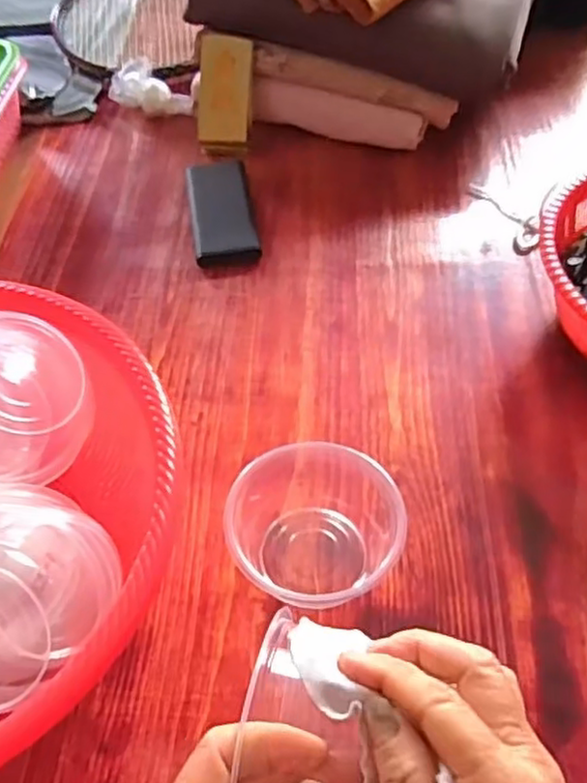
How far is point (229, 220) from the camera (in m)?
0.688
